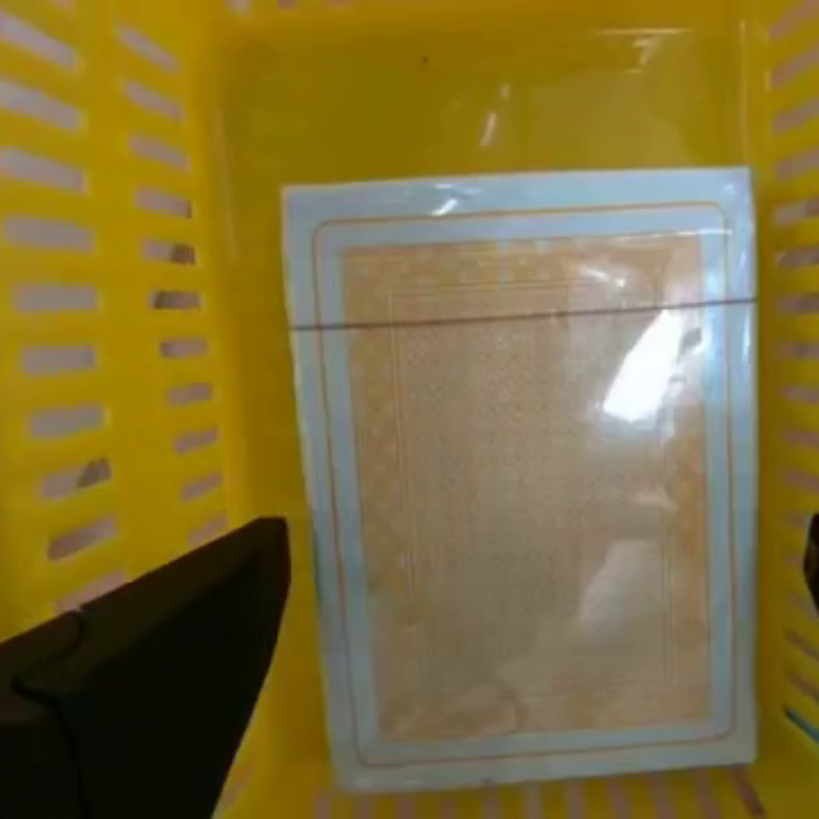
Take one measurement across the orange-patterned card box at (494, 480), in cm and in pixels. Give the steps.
Physical size: about 6.2 cm
Edge pixels: (308, 491), (755, 467)
Size in pixels = sqrt((755 - 308)^2 + (491 - 467)^2) = 448 px
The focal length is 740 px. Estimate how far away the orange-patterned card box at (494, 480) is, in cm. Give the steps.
Distance from the camera = focal length * physical size / size in pixels = 740 * 6.2 / 448 = 10.2 cm
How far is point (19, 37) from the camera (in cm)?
7.8
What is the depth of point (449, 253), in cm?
9.9
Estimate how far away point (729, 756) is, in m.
0.108
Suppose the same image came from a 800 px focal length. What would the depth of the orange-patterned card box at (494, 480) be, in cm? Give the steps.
Distance from the camera = focal length * physical size / size in pixels = 800 * 6.2 / 448 = 11.1 cm
